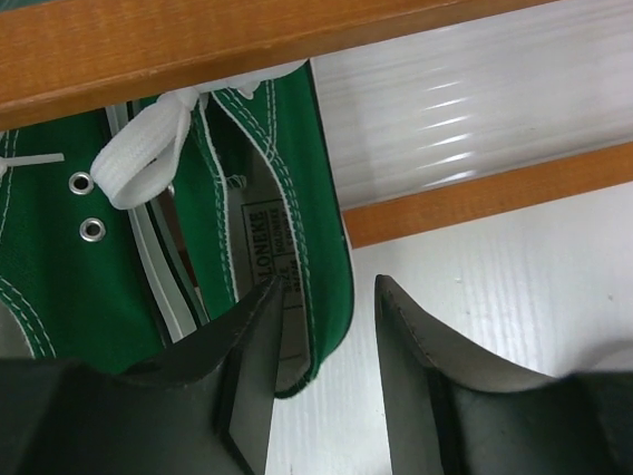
**Which is nearer in depth, point (125, 170) or point (237, 252)?**
Point (125, 170).

**depth from camera for the green shoe at (29, 264)
In centimetres, please.**
13.8 cm.

**Please compute the straight-line distance between point (125, 170) and the green shoe at (29, 264). In centimetres, please.**
4.6 cm.

